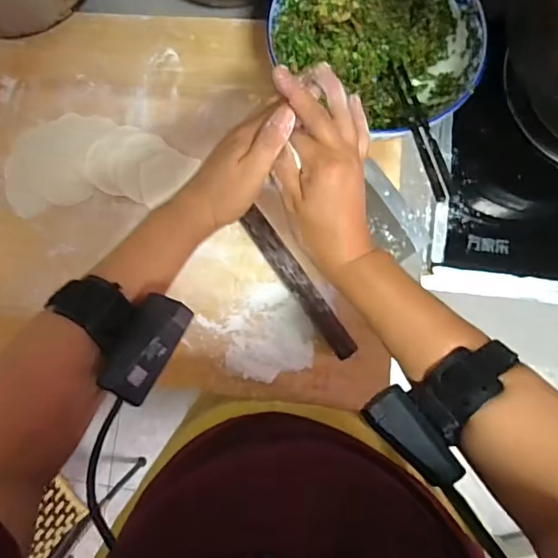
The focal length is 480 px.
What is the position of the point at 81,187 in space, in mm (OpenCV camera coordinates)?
(-243, -114, 557)

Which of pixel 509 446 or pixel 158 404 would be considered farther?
pixel 158 404

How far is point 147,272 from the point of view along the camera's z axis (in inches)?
13.68

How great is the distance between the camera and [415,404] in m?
0.357

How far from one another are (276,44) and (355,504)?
444 millimetres

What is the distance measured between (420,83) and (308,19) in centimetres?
14.9

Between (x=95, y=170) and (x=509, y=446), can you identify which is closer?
(x=509, y=446)

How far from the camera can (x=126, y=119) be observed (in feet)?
1.814

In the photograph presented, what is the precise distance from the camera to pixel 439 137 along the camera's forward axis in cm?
56.3

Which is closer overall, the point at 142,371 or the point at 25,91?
the point at 142,371

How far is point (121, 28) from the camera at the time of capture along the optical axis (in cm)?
55.1

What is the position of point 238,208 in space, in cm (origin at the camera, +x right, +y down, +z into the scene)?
(-3.2, -5.8, 36.9)

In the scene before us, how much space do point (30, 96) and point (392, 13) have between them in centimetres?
44.6

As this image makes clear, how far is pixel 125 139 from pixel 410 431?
16.69 inches

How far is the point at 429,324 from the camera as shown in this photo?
0.358m

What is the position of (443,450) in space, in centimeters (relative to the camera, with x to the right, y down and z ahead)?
(11.0, 11.3, 35.0)

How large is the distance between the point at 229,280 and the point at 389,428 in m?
0.260

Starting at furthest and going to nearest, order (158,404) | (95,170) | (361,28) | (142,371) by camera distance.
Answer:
(158,404)
(95,170)
(361,28)
(142,371)

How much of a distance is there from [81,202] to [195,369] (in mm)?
244

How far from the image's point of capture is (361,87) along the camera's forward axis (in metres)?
0.523

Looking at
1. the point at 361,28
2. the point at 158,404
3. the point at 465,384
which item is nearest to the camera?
the point at 465,384

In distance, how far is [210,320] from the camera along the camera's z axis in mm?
551

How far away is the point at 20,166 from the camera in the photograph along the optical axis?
1.792ft
